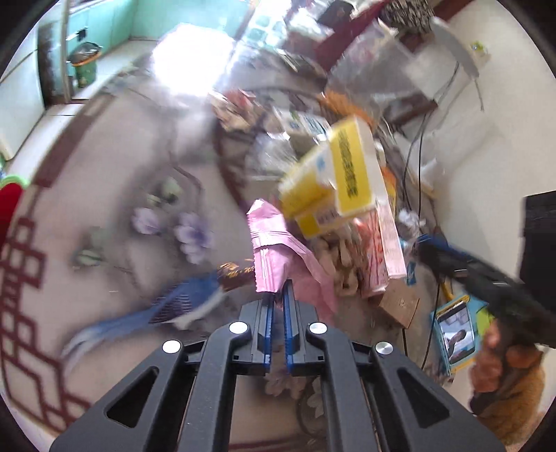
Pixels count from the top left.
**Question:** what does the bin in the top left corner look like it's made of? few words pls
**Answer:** Green plastic, by the look

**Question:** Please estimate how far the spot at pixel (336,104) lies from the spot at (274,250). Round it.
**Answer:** I get 45 cm.

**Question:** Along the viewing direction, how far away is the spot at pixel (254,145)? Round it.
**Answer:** Somewhere near 27 cm.

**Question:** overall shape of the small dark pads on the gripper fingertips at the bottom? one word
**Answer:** Round

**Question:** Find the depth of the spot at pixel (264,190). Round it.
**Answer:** Roughly 25 cm.

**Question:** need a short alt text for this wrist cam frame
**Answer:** Black gripper over a cluttered table

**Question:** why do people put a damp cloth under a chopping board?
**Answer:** It stops the board from sliding around while they cut.

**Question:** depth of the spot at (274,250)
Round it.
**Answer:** I'd say 12 cm.

